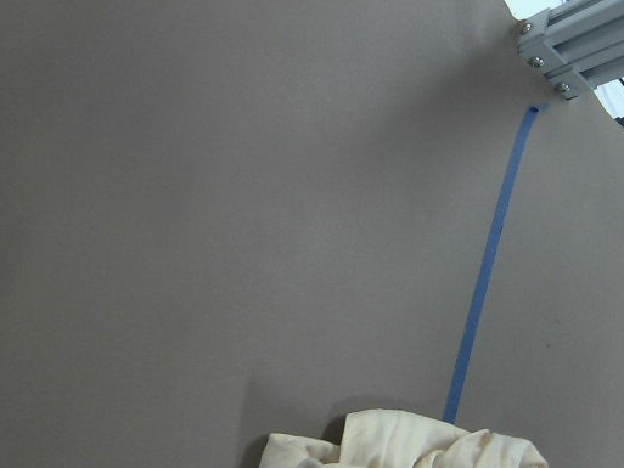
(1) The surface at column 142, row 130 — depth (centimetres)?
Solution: 26.2 centimetres
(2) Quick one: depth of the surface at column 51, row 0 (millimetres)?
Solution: 246 millimetres
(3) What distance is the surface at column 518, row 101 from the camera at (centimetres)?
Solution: 41.5 centimetres
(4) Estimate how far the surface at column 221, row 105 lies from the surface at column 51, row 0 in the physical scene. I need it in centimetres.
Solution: 9.0 centimetres
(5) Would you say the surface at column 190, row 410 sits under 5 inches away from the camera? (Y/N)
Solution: N
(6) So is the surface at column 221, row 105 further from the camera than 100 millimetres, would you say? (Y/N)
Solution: Y
